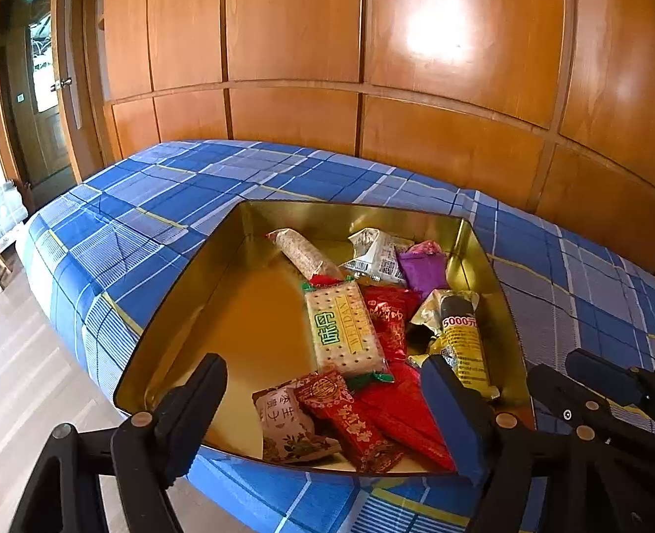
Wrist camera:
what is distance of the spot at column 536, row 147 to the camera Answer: 0.432 m
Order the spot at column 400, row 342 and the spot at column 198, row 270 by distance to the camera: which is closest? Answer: the spot at column 400, row 342
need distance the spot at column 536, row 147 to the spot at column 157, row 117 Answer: 1.097 m
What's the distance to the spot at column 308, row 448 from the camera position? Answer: 0.162 m
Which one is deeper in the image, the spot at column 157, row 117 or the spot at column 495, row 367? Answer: the spot at column 157, row 117
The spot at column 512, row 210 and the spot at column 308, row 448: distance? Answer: 0.506 m
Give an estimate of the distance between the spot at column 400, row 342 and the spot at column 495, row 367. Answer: 0.086 m
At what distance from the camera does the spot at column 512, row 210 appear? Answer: 0.465 m
